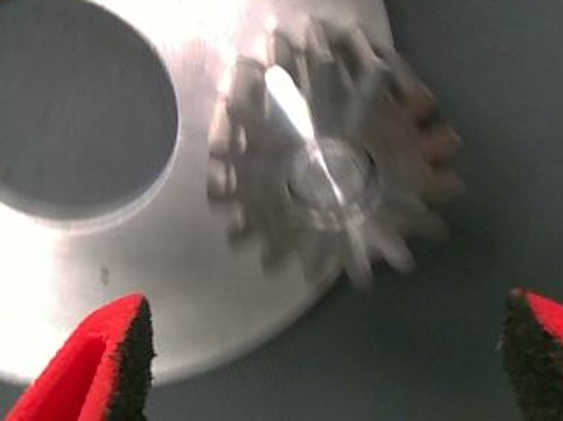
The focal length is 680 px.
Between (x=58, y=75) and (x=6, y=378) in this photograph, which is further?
(x=6, y=378)

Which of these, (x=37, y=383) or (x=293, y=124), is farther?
(x=293, y=124)

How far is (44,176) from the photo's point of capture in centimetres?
14.7

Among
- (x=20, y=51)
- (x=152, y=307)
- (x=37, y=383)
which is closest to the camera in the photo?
(x=37, y=383)

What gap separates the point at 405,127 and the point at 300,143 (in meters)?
0.017

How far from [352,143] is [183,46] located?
0.044m

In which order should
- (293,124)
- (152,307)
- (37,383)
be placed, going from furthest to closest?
(152,307)
(293,124)
(37,383)

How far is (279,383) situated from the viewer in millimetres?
175

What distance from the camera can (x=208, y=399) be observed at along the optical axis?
17.7 centimetres

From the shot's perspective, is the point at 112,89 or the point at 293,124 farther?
the point at 112,89

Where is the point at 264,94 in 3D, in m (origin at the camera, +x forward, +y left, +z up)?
(0.111, 0.003, 0.019)

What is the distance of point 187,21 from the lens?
0.419 ft

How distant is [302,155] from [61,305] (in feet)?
0.254

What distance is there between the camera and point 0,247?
0.488 feet

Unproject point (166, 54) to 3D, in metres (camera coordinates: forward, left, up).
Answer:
(0.131, 0.023, 0.031)

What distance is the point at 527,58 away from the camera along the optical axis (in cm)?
13.8

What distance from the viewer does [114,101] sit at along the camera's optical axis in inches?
5.51

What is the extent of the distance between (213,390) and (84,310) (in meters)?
0.041

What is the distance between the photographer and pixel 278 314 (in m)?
0.159

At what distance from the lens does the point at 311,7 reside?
5.00 inches

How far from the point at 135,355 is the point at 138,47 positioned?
73 mm

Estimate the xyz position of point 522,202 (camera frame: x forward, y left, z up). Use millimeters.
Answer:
(153, -54, 2)

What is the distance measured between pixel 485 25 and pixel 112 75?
0.077 meters
